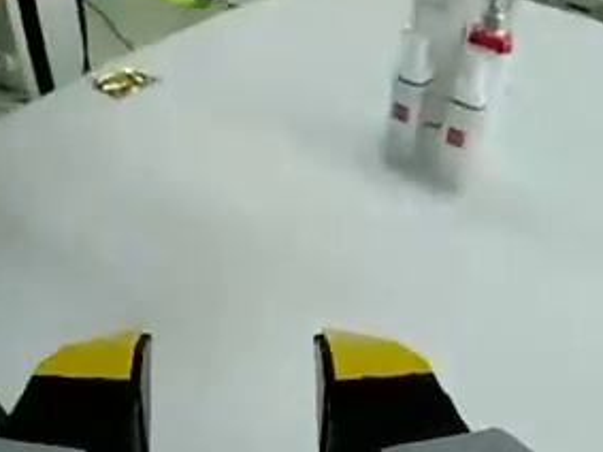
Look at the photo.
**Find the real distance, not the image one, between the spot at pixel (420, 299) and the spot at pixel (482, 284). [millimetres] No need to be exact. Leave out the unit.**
52

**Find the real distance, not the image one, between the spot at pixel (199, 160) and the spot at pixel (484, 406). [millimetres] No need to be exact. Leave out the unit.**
314

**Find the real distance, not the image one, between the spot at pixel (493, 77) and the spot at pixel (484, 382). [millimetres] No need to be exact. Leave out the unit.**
226

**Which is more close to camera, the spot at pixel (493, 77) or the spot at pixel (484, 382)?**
spot at pixel (484, 382)

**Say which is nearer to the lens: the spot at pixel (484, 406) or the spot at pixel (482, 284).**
spot at pixel (484, 406)

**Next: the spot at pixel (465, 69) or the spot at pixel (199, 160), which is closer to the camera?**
spot at pixel (465, 69)

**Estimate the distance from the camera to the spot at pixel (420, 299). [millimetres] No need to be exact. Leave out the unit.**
307

